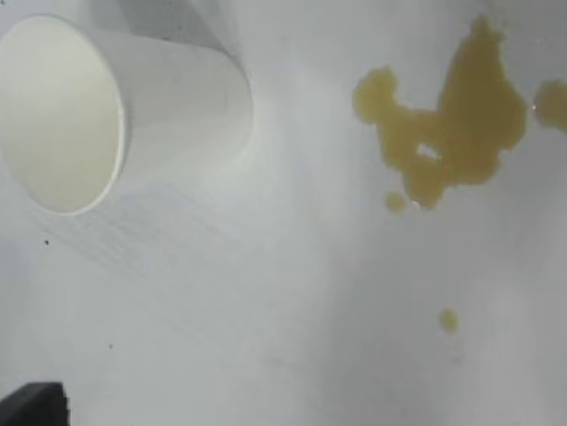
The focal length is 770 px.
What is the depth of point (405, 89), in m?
0.279
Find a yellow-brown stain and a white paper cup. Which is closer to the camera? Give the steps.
Yellow-brown stain: at (447, 146), depth ≈ 27.3 cm
White paper cup: at (100, 113), depth ≈ 31.0 cm
Depths: 27.3 < 31.0
Answer: yellow-brown stain
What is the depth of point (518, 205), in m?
0.262
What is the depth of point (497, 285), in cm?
27.1
